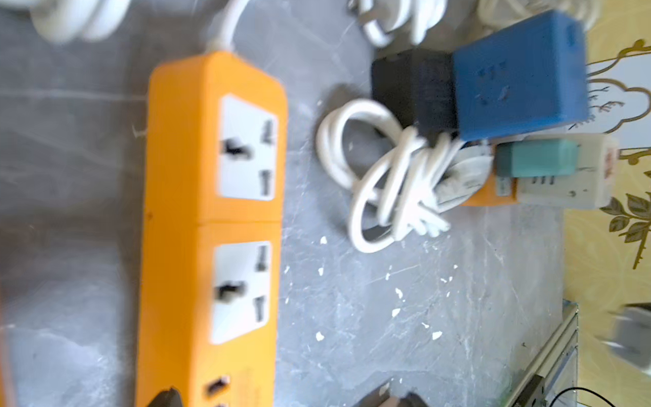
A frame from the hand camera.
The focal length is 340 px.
farther object (pixel (365, 390) | pixel (616, 69))	pixel (616, 69)
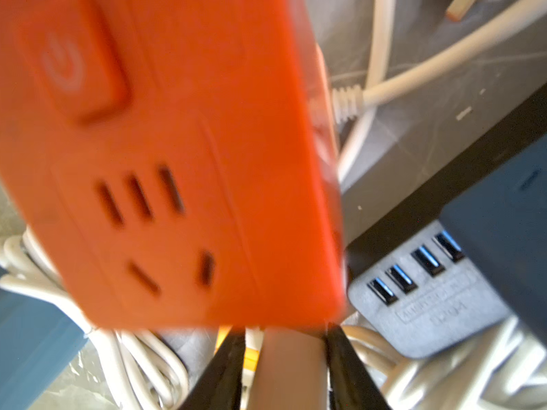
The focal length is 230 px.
farther object (pixel (421, 152) | pixel (57, 298))	pixel (57, 298)
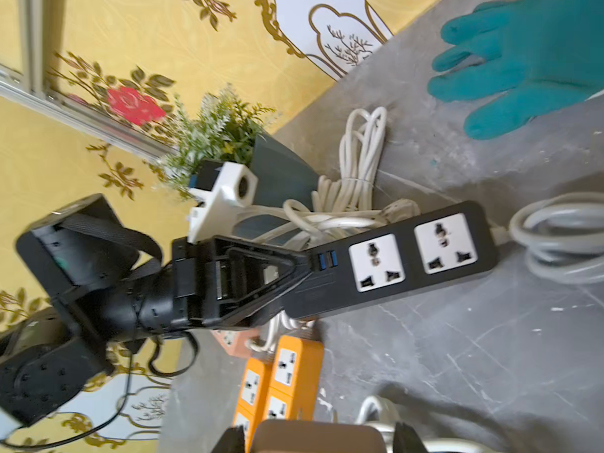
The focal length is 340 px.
farther object (pixel (62, 180) | pixel (592, 132))	pixel (62, 180)
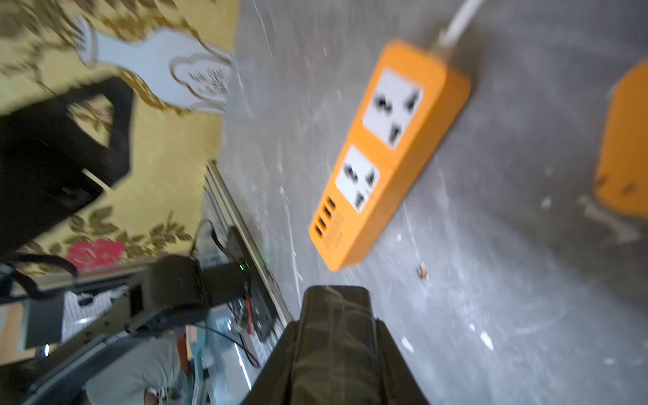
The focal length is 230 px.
farther object (pixel (478, 282) | pixel (400, 343))	pixel (400, 343)
